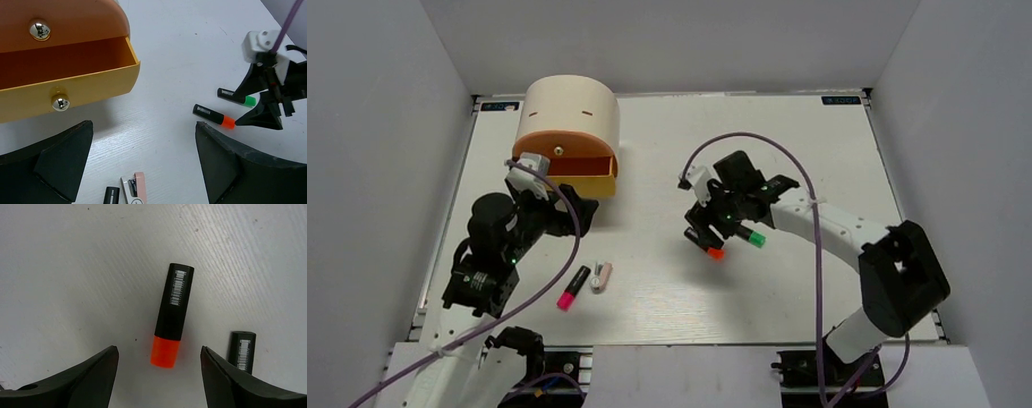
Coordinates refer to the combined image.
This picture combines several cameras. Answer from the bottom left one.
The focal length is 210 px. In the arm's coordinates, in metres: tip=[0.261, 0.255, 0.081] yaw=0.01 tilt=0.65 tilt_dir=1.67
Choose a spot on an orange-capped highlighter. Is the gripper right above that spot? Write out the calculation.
Orange-capped highlighter: at (171, 312)
Where the gripper would land: (165, 331)
Gap right in the picture ≈ 0.006 m
Gap up in the picture ≈ 0.019 m
Picture right, in the arm's axes = (cos(yaw), sin(yaw)) = (cos(0.01), sin(0.01)) = (1.000, 0.010)
Picture up, in the arm's axes = (-sin(yaw), cos(yaw)) = (-0.010, 1.000)
Move = gap right * picture right + gap up * picture up = 0.006 * (1.000, 0.010) + 0.019 * (-0.010, 1.000) = (0.006, 0.019) m
Target = tip + move = (0.261, 0.255) + (0.006, 0.019) = (0.267, 0.274) m
Length of the move = sqrt(0.006^2 + 0.019^2) = 0.01992 m
Lined up (within 0.02 m)? 0.01992 < 0.02, so yes
